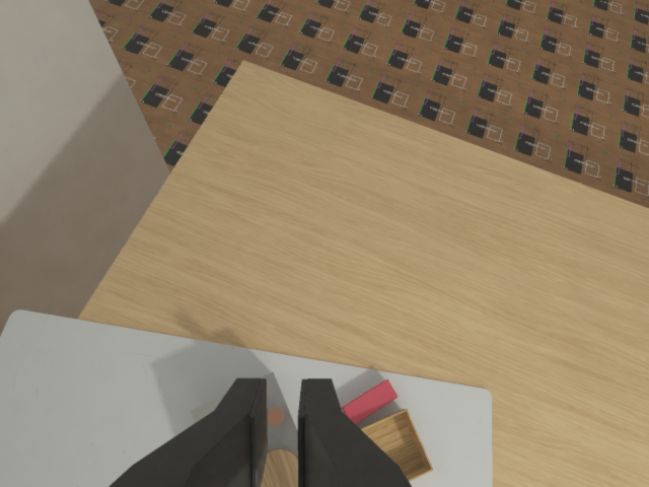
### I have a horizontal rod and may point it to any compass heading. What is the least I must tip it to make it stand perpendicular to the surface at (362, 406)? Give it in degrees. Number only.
90

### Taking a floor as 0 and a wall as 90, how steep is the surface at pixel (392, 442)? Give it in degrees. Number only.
0

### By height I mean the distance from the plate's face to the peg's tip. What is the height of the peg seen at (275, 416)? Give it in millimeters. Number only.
44

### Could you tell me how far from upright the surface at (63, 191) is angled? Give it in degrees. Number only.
0

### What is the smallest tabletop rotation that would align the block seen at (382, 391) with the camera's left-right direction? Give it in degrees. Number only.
30

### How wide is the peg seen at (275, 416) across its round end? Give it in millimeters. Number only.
14

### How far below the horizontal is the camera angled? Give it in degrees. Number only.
67

